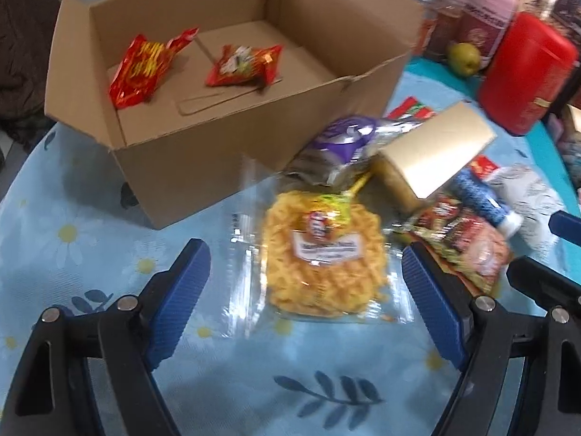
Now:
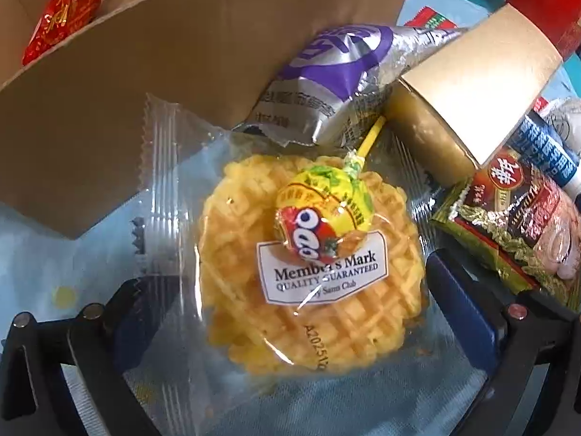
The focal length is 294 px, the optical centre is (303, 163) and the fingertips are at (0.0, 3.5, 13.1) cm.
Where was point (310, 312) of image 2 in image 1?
[317, 267]
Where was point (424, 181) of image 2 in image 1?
[392, 212]
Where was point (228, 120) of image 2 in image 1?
[276, 165]
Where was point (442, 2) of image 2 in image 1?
[426, 90]
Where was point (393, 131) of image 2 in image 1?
[375, 181]
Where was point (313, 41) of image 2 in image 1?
[330, 126]
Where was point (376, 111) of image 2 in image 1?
[364, 170]
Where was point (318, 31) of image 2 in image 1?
[334, 120]
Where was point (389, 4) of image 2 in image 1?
[379, 103]
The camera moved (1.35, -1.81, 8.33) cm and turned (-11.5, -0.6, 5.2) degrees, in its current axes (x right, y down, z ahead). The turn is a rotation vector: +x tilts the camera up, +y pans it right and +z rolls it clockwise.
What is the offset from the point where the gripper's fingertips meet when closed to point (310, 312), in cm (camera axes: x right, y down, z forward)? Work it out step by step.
In image 1: (317, 267)
Lens distortion: large, but it mostly cancels out here
With the camera's turn undone = (317, 267) rotated by (11.5, 0.6, -5.2) degrees = (326, 203)
Disparity in y = 203 - 312 = -109 px
Pixels from centre = 203 - 163 = 40 px
Depth = (focal length * move down - pixels from centre * move ahead) / disparity = (294 * (-1.81) - 40 * 8.33) / (-109) = (-532.14 - 333.2) / (-109) = -865.34 / (-109) = 7.9 cm
Right of the camera: about 0.2 cm
Down from the camera: about 4.4 cm
Offset = (right, down, depth) - fingertips = (0.2, 4.4, 7.9) - (0.0, 3.5, 13.1) = (0.2, 0.9, -5.2) cm
Between the fingers? no
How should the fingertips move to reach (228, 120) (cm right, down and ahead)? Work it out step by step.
In image 1: (276, 165)
Lens distortion: small
With the camera's turn undone = (276, 165) rotated by (11.5, 0.6, -5.2) degrees = (276, 108)
Disparity in x = 276 - 228 = 48 px
Pixels from centre = 276 - 303 = -27 px
Depth = (focal length * move right - pixels from centre * move ahead) / disparity = (294 * 1.35 - (-27) * 8.33) / 48 = (396.9 - (-224.91)) / 48 = 621.81 / 48 = 13.0 cm
Right of the camera = (x - centre x) * depth / focal length = (228 - 303) * 13.0 / 294 = -3.3 cm
Down from the camera = (y - centre y) * depth / focal length = (120 - 163) * 13.0 / 294 = -1.9 cm
Offset = (right, down, depth) - fingertips = (-3.3, -1.9, 13.0) - (0.0, 3.5, 13.1) = (-3.3, -5.4, -0.1) cm
Between the fingers? no
